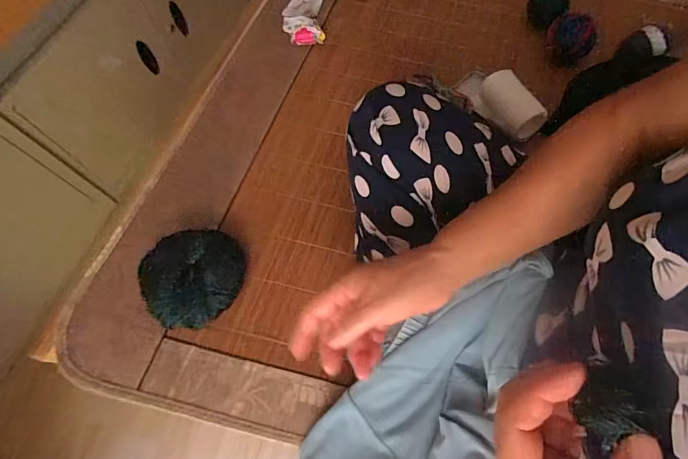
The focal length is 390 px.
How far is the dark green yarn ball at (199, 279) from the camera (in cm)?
46.4
